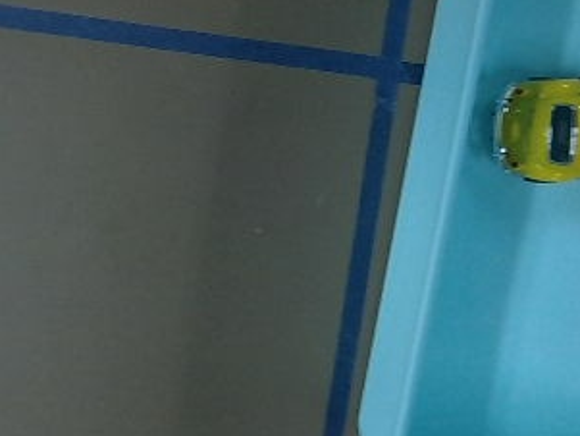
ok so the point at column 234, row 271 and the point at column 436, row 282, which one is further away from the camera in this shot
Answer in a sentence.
For the point at column 234, row 271 versus the point at column 436, row 282, the deeper object is the point at column 234, row 271.

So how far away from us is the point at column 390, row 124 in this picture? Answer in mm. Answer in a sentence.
The scene depth at the point at column 390, row 124 is 415 millimeters.

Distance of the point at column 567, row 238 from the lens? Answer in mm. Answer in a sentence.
The depth of the point at column 567, row 238 is 432 millimeters.

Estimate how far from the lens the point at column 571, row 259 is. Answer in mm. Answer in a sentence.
The point at column 571, row 259 lies at roughly 434 millimeters from the camera.

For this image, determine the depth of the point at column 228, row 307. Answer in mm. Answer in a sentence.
The depth of the point at column 228, row 307 is 430 millimeters.

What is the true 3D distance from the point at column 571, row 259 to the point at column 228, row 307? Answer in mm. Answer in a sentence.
The distance from the point at column 571, row 259 to the point at column 228, row 307 is 166 millimeters.

